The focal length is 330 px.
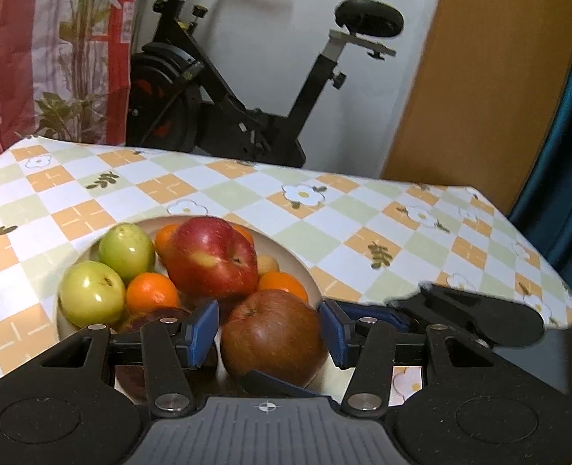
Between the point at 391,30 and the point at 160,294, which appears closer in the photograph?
the point at 160,294

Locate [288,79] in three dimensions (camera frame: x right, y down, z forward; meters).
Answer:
(0.014, -0.593, 1.173)

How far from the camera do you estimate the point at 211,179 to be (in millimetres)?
401

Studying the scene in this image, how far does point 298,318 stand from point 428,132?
569 millimetres

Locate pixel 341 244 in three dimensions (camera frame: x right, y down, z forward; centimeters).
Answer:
(6.0, 1.3, 35.0)

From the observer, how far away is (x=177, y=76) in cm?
96.4

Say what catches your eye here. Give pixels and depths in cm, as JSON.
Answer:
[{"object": "red apple", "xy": [213, 258], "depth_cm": 19.9}, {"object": "orange door", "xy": [493, 63], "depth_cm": 47.2}, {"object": "dark brownish-red apple", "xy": [274, 336], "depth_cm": 15.4}, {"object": "cream plate", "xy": [289, 262], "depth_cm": 27.2}, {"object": "exercise bike", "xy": [206, 69], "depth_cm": 97.4}]

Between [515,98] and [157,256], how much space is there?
0.67 meters

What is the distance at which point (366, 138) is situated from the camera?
1215 mm

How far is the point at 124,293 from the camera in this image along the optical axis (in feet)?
0.63

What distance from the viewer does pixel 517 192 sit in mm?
584

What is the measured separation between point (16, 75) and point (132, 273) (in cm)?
76.1

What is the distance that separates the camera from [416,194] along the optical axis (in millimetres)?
511

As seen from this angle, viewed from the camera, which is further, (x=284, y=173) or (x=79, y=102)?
(x=79, y=102)

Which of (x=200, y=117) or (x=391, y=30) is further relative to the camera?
(x=200, y=117)

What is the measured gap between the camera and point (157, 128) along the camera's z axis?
1108 millimetres

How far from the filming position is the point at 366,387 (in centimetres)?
6.7

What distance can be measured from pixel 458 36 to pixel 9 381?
0.70 meters
